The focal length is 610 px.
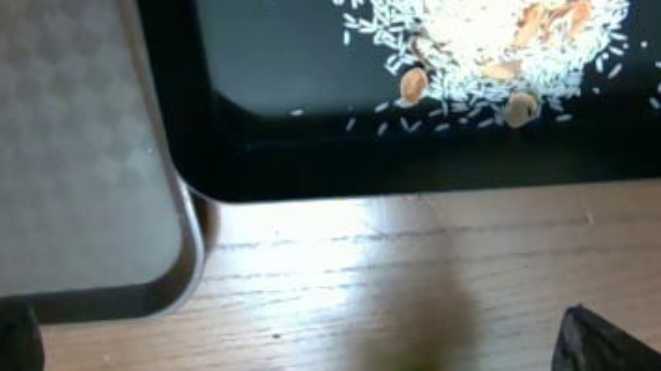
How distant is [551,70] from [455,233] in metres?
0.088

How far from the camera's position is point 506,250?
29.7cm

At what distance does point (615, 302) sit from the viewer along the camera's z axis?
30.6 cm

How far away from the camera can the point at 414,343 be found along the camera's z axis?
1.070 ft

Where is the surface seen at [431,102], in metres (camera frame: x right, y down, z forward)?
(0.043, -0.036, 0.262)

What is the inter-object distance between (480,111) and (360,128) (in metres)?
0.052

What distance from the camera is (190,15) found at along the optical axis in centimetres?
25.1

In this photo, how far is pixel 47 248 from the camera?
0.316 metres

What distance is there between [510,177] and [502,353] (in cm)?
11.8

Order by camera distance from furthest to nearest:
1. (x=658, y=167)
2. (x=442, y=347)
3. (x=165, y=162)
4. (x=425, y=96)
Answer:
1. (x=442, y=347)
2. (x=165, y=162)
3. (x=425, y=96)
4. (x=658, y=167)

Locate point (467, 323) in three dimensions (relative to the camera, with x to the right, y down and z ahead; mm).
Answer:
(68, 69, 317)

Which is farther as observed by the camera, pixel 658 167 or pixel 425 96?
pixel 425 96

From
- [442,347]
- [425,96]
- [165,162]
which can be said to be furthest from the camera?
[442,347]

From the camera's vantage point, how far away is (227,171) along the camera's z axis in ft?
0.871

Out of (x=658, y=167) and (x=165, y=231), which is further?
(x=165, y=231)

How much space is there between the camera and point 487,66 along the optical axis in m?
0.250

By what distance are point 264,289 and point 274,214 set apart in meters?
0.045

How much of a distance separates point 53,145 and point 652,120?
270 millimetres

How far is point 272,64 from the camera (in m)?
0.261

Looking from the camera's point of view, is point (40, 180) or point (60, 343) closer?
point (40, 180)

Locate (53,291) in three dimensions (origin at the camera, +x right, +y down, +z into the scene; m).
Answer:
(-0.152, 0.058, 0.329)

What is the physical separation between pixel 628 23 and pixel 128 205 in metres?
0.238

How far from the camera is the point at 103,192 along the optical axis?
0.977 ft
